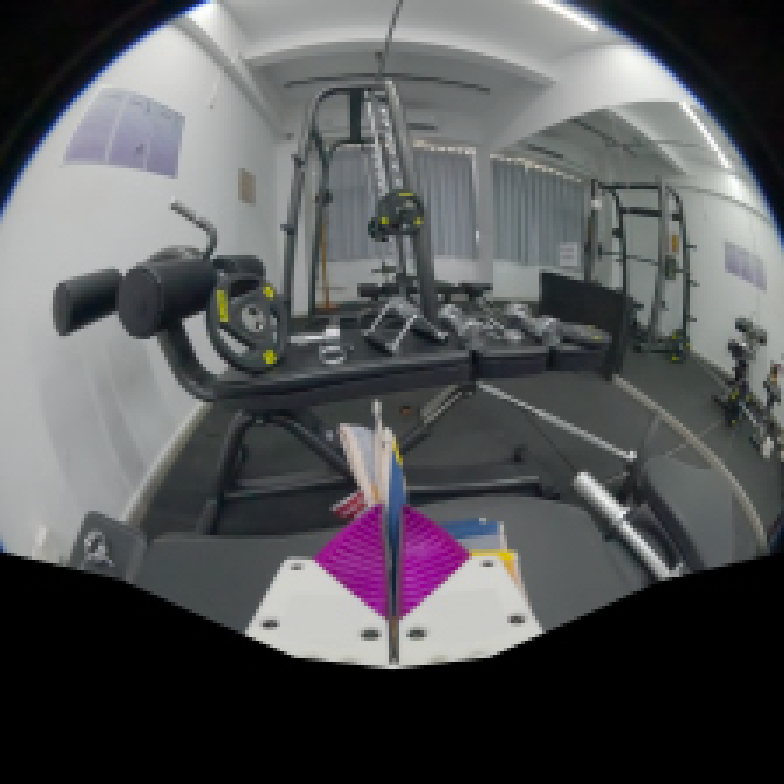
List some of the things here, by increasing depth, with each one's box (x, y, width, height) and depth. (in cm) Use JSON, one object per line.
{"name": "black weight plate", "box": [206, 273, 81, 101], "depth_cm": 67.0}
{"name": "black weight bench", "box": [158, 326, 444, 210], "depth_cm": 67.8}
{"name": "black weight plate", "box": [560, 322, 52, 28], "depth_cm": 76.8}
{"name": "gray curtain", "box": [326, 147, 150, 115], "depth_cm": 384.9}
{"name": "gray curtain", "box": [494, 161, 94, 105], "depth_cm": 416.4}

